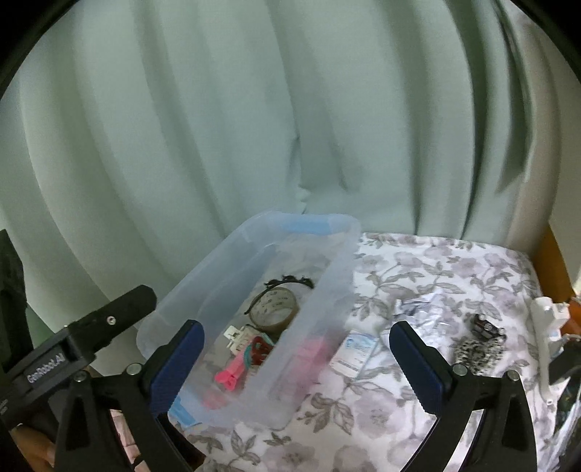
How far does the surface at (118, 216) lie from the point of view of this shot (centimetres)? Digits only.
29
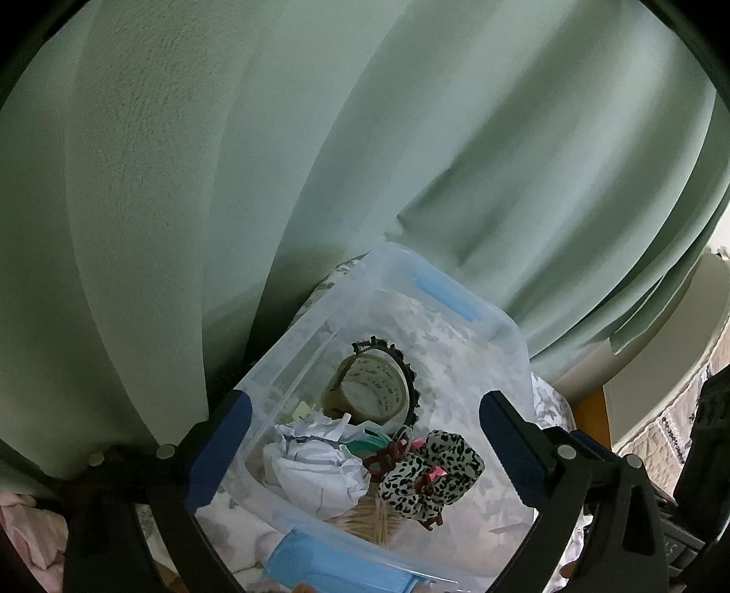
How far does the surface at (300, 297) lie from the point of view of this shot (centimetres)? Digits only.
52
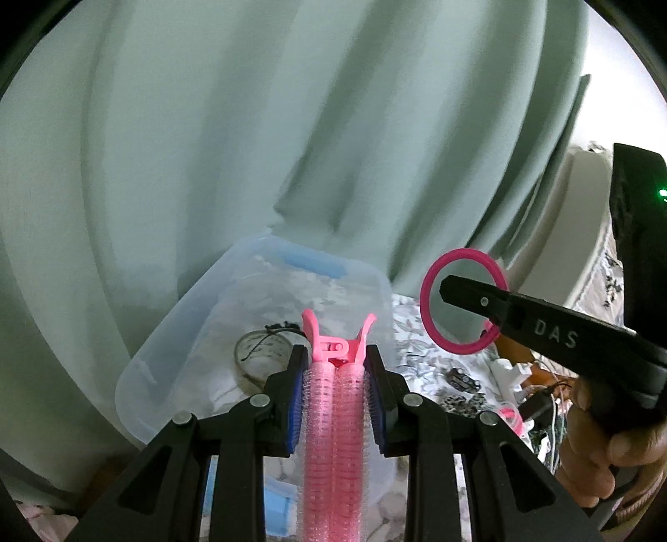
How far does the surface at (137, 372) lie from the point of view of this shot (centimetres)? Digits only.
15
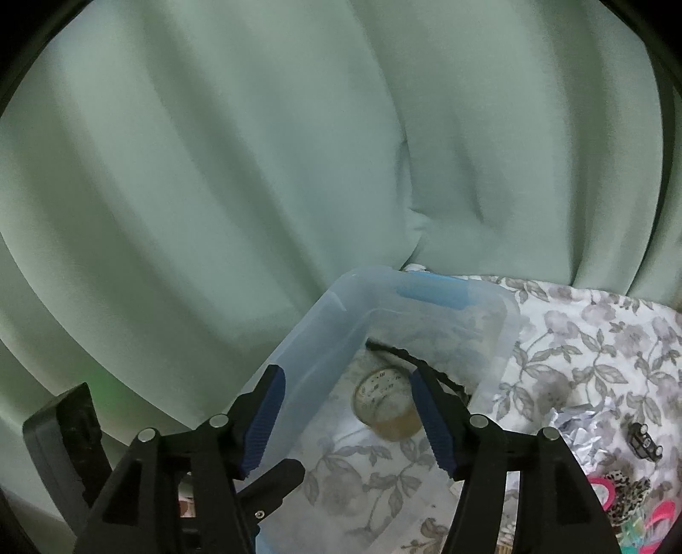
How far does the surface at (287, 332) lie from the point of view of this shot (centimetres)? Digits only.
41
